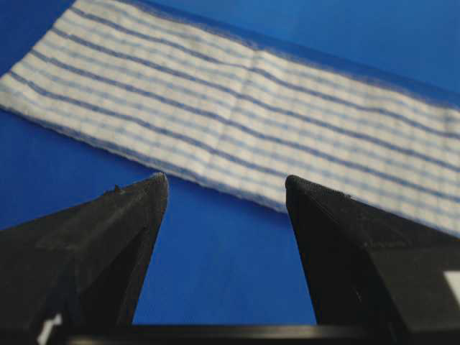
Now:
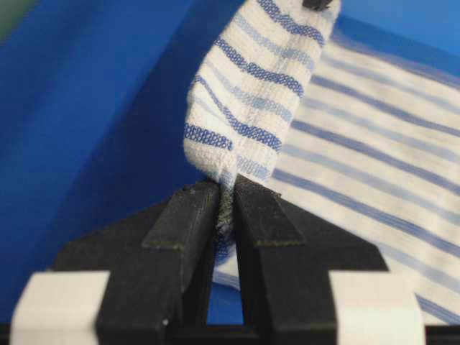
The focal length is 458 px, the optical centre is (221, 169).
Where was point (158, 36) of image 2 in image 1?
[55, 17]
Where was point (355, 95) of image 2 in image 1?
[178, 47]
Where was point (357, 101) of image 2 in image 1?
[179, 50]
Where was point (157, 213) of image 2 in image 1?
on the gripper
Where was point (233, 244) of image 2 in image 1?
on the gripper
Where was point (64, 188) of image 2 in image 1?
out of view
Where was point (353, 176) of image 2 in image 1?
[175, 89]
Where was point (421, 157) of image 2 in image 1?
[216, 78]
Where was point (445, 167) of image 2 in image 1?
[229, 83]
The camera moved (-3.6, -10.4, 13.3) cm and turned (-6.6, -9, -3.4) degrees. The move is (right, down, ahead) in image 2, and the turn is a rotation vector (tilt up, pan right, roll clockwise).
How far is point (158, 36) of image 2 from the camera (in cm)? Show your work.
In image 1: (55, 17)
Lens distortion: small
Without the rotation = (55, 17) rotated by (6.6, 9, 3.4) degrees = (138, -44)
Disparity in y = -44 - 36 = -80 px
Pixels from centre = -44 - 169 = -213 px
Depth = (focal length * move down - pixels from centre * move ahead) / disparity = (458 * (-10.4) - (-213) * 13.3) / (-80) = (-4763.2 - (-2832.9)) / (-80) = -1930.3 / (-80) = 24.1 cm
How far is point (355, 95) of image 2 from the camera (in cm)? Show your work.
In image 1: (178, 47)
Lens distortion: small
Without the rotation = (178, 47) rotated by (6.6, 9, 3.4) degrees = (259, -12)
Disparity in y = -12 - 95 = -107 px
Pixels from centre = -12 - 169 = -181 px
Depth = (focal length * move down - pixels from centre * move ahead) / disparity = (458 * (-10.4) - (-181) * 13.3) / (-107) = (-4763.2 - (-2407.3)) / (-107) = -2355.9 / (-107) = 22.0 cm
